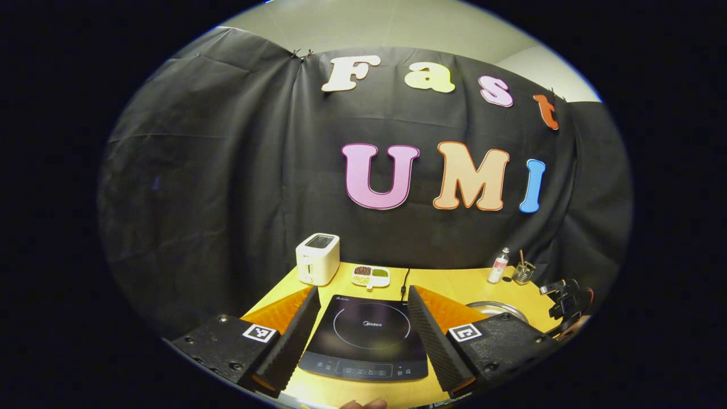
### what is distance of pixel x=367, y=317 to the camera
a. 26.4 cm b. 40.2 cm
b. 40.2 cm

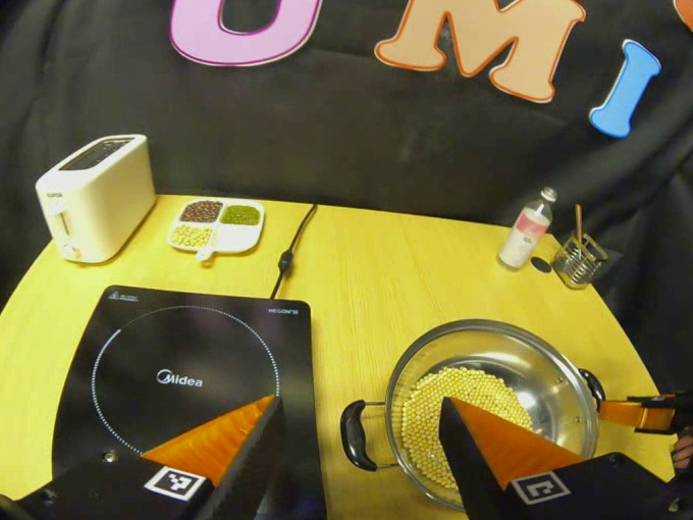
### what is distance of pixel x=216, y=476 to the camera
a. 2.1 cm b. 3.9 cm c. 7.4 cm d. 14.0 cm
c. 7.4 cm

